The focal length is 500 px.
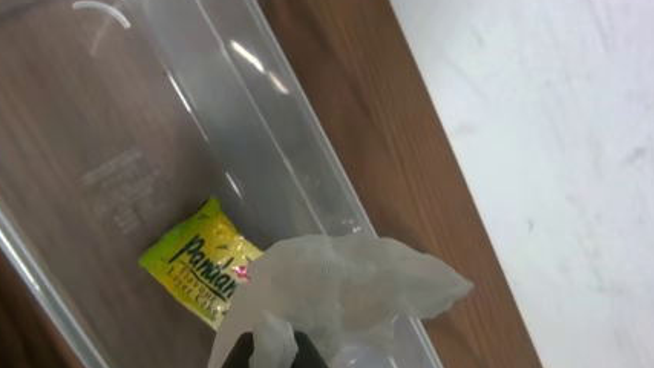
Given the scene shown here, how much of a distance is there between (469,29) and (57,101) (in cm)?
27.0

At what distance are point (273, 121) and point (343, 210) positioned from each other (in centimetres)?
5.8

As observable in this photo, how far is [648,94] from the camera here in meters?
0.30

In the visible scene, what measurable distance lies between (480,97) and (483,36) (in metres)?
0.05

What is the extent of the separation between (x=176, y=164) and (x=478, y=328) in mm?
297

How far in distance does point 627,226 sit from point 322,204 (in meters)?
0.22

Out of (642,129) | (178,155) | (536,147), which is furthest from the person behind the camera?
(536,147)

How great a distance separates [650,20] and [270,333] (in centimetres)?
29.6

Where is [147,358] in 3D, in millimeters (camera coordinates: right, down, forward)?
(-101, 98, 270)

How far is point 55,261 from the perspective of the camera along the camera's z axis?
0.800 ft

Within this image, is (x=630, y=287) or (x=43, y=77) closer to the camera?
(x=43, y=77)

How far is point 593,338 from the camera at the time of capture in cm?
42.2

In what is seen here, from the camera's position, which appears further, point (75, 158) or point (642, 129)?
point (642, 129)

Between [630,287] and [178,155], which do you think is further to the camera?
[630,287]

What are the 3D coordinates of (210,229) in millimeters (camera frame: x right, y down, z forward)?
(-68, 26, 283)

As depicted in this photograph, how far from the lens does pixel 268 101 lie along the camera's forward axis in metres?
0.25

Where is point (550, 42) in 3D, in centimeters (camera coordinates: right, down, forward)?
(13.8, -8.8, 32.4)

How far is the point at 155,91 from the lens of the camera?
0.914ft

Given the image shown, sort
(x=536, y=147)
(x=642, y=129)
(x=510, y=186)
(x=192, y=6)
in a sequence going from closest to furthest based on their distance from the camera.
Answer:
1. (x=192, y=6)
2. (x=642, y=129)
3. (x=536, y=147)
4. (x=510, y=186)

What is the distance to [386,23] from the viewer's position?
0.39 metres

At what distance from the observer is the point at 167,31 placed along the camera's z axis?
0.27 metres

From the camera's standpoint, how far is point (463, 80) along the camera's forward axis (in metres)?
0.38

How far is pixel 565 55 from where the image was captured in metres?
0.32
